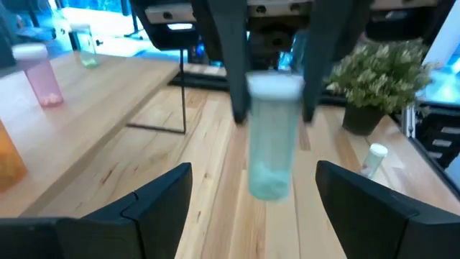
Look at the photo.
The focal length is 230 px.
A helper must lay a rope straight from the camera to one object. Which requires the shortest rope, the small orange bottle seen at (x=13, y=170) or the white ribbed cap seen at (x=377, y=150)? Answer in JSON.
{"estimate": "the small orange bottle"}

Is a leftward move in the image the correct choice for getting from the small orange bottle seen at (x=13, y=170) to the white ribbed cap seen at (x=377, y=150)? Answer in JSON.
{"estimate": "no"}

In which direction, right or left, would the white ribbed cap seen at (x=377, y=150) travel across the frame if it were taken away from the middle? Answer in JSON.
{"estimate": "right"}

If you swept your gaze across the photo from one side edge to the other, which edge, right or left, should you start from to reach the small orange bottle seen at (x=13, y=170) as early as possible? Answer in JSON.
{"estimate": "left"}

